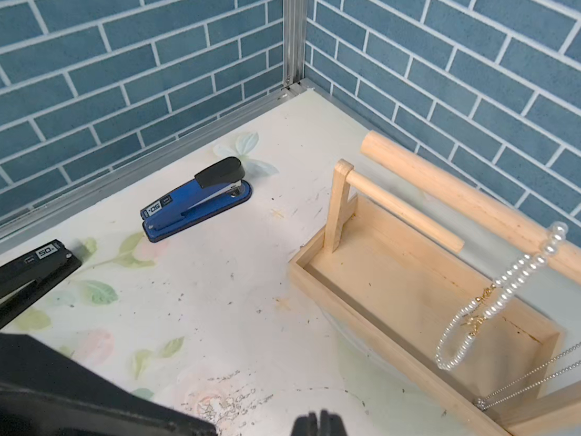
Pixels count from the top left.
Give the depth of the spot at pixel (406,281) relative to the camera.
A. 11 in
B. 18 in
B. 18 in
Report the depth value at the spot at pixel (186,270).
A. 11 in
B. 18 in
B. 18 in
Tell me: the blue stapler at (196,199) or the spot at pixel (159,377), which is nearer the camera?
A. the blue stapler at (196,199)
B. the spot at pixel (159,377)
B. the spot at pixel (159,377)
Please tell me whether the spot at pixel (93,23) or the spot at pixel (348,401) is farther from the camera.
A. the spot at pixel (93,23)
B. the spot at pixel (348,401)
A. the spot at pixel (93,23)
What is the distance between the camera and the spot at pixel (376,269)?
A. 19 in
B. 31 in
A. 19 in
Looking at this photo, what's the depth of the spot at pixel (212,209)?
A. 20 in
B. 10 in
A. 20 in
